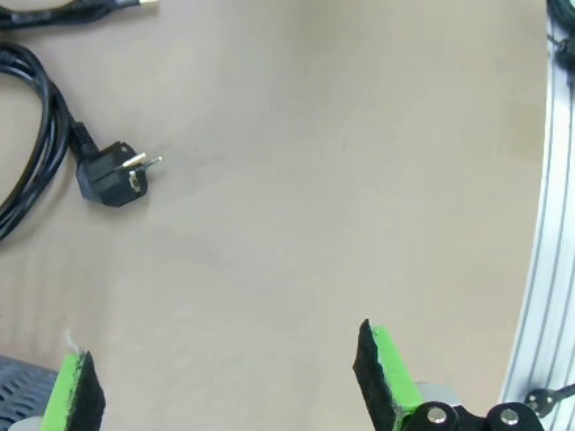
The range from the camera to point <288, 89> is 310 mm.
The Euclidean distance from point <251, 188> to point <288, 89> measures 71 mm.
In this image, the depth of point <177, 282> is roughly 300 mm.
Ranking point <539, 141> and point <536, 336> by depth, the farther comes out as point <536, 336>.
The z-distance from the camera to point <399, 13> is 319 mm.
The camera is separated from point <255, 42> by 308 mm.
